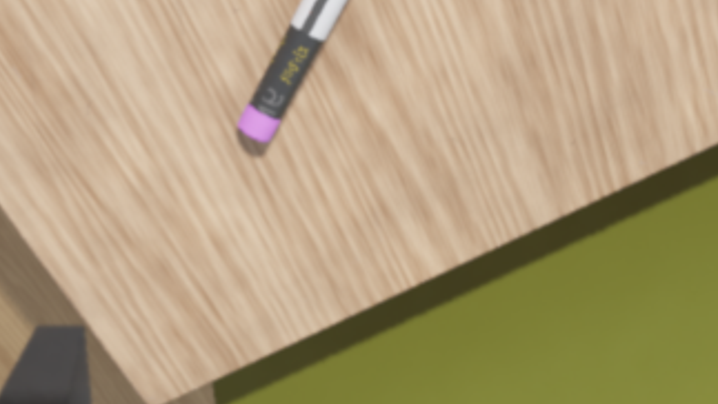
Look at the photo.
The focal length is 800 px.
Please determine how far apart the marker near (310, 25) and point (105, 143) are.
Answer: ~4.4 inches
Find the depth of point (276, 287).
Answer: ~16.7 inches
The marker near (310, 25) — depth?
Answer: ~13.7 inches
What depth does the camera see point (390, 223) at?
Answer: ~16.6 inches
